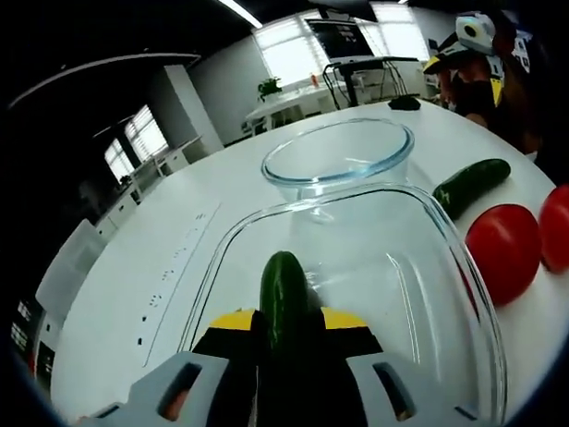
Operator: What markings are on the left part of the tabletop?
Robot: There are small dark marks in a row beside a thin line.
Operator: camera to the spot at column 382, row 237 distance pls
Robot: I'd say 159 millimeters.
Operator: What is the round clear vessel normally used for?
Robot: Holding or mixing food
Operator: Which has the larger distance to the camera, the spot at column 183, row 159 or the dark green cucumber at pixel column 284, row 294?
Robot: I think the spot at column 183, row 159.
Operator: How far into the scene is the spot at column 423, row 210, counting from the camera?
Robot: Roughly 158 millimeters from the viewpoint.
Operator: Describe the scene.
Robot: A gripper with black and yellow fingers holds a dark green cucumber over a clear rectangular container on a white table. A round glass bowl sits behind it, with another cucumber and red tomatoes to the right. The background is a room with bright windows, a plant and more furniture.
Operator: distance camera the spot at column 342, row 99
Robot: 2203 millimeters or so.
